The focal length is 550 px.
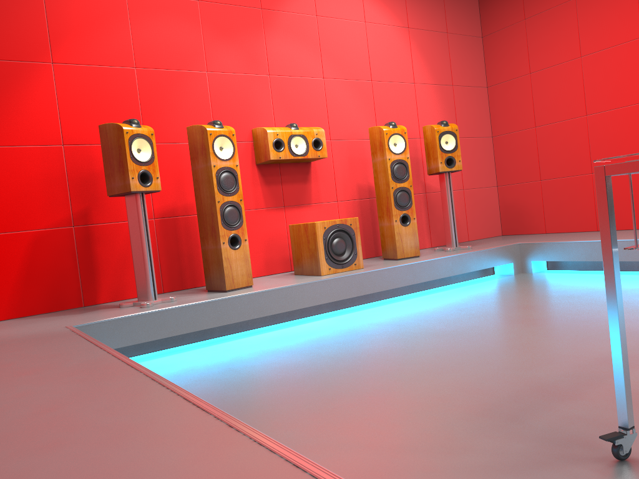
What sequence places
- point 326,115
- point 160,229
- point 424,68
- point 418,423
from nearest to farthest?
point 418,423
point 160,229
point 326,115
point 424,68

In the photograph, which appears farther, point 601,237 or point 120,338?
point 120,338

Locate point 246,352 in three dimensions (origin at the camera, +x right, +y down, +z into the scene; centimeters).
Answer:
(-37, 57, 279)

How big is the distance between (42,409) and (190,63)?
301 centimetres

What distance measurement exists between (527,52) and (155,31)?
133 inches

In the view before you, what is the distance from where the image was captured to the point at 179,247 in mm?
3762

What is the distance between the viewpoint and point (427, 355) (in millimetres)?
2354

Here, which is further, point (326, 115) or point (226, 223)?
point (326, 115)

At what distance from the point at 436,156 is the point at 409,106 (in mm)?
751

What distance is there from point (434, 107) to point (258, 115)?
1846 millimetres

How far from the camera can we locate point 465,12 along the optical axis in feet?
17.8

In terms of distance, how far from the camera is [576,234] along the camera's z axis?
184 inches

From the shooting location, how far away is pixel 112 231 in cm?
353

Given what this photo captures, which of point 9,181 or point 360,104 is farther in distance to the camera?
point 360,104

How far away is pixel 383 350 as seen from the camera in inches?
99.3

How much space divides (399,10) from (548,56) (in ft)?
4.62

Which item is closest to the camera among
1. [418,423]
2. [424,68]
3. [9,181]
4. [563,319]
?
[418,423]

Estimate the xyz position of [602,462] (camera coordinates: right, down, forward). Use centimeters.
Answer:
(65, 51, 127)

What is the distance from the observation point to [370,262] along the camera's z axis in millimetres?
4283

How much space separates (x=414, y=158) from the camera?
4.98 metres

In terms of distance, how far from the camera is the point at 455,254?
162 inches

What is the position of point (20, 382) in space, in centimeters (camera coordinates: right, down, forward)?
(-88, 42, 163)

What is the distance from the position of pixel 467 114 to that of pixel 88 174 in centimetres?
357
